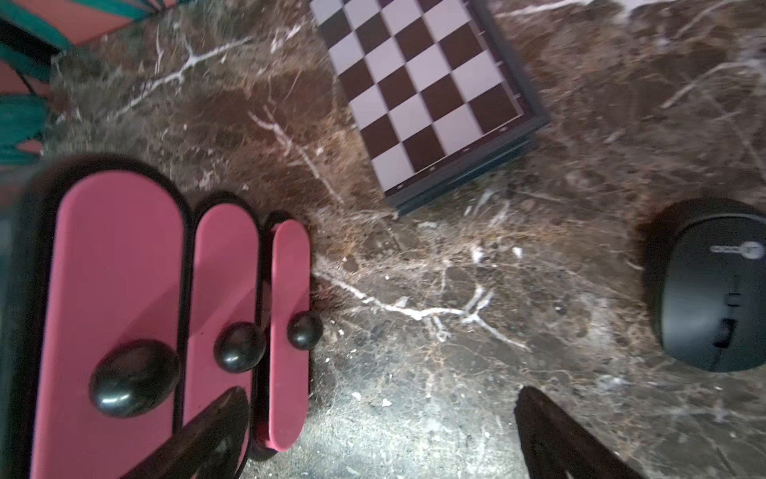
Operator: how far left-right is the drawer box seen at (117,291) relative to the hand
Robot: 12.3 centimeters to the left.
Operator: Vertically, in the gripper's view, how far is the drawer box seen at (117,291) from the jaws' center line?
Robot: 1.5 centimeters up.
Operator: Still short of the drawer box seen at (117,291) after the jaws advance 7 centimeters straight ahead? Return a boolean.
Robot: False
